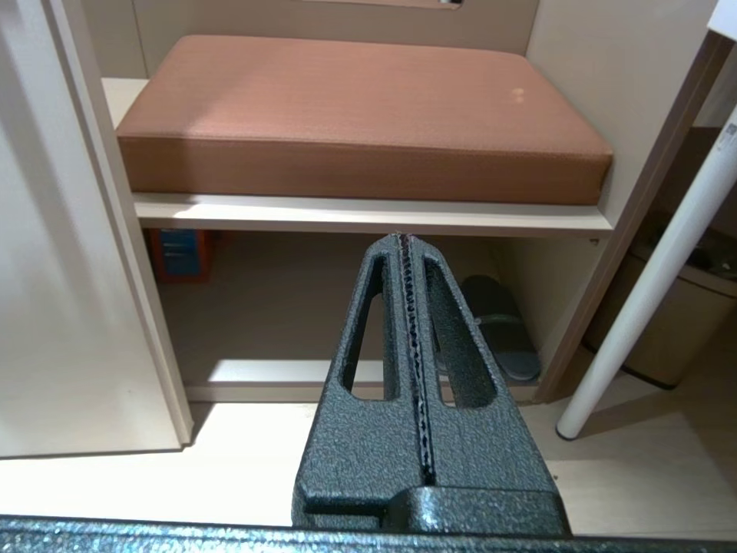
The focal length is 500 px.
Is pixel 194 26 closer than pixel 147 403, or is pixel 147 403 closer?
pixel 147 403

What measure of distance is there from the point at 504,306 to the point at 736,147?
0.536 meters

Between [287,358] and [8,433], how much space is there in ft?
1.521

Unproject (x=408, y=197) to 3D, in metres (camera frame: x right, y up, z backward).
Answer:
(0.056, 0.113, -0.710)

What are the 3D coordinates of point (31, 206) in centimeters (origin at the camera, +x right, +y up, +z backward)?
(-36.2, 7.5, -51.7)

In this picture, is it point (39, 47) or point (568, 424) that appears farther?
point (568, 424)

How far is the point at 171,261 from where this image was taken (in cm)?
101.2

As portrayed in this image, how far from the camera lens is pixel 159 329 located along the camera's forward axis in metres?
0.680

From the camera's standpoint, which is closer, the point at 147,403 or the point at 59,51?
the point at 59,51

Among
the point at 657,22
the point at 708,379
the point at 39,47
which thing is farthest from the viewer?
the point at 708,379

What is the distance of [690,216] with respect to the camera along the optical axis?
610 mm

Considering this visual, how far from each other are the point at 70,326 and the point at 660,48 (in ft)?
2.690

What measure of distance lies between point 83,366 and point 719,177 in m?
0.843

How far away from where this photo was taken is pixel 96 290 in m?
0.600

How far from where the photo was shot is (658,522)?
0.826 m

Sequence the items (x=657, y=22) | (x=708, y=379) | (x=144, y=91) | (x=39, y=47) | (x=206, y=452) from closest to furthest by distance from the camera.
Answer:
(x=39, y=47), (x=657, y=22), (x=144, y=91), (x=206, y=452), (x=708, y=379)

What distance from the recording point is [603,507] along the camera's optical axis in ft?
2.742

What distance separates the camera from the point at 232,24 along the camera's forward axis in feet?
3.130

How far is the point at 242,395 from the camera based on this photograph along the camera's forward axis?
3.030 ft

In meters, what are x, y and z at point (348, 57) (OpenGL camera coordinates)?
(-0.037, 0.400, -0.900)

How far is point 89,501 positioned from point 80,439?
9.8 cm

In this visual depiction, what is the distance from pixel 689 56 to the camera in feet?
1.841

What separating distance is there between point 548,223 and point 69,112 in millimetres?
595
